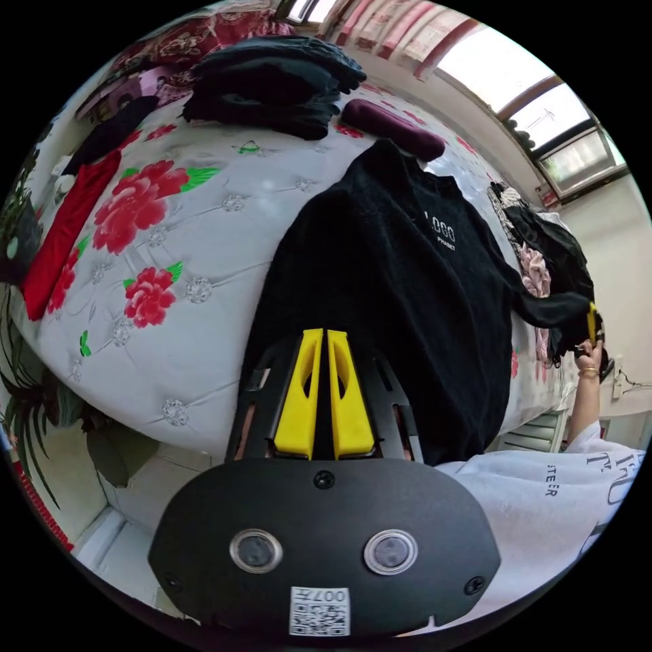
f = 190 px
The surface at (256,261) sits 235 mm from the camera.
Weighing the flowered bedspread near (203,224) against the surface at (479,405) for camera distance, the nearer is the flowered bedspread near (203,224).
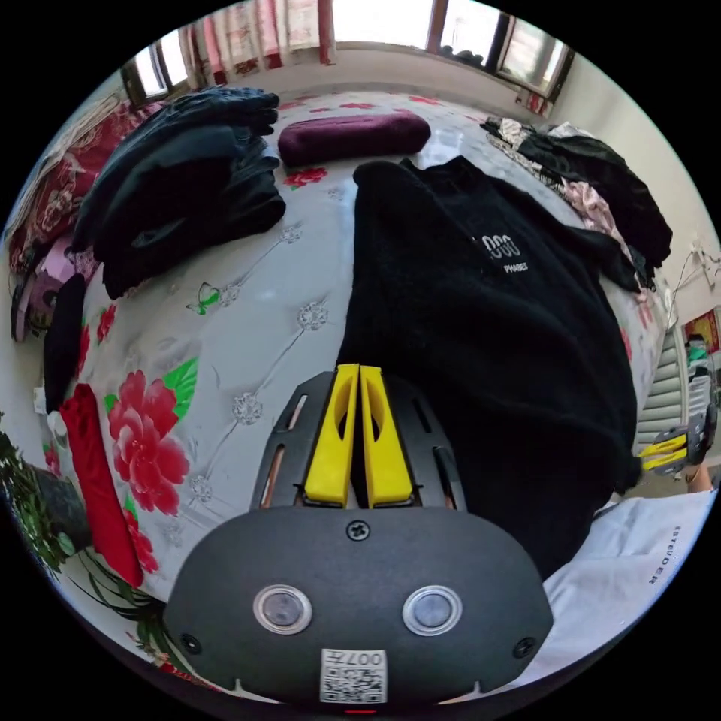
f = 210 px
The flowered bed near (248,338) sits 230 mm from the camera.
